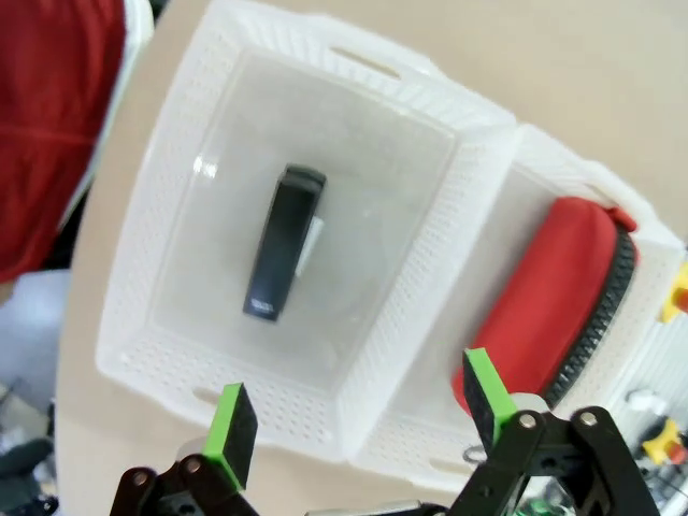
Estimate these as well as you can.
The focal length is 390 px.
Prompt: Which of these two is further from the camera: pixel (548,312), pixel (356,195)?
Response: pixel (356,195)

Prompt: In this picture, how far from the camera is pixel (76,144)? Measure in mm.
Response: about 285mm

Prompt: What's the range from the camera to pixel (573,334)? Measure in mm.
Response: about 241mm

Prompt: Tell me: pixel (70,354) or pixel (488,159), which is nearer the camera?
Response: pixel (488,159)

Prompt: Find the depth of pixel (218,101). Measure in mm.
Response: about 271mm

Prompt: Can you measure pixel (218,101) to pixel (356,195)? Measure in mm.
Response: about 130mm

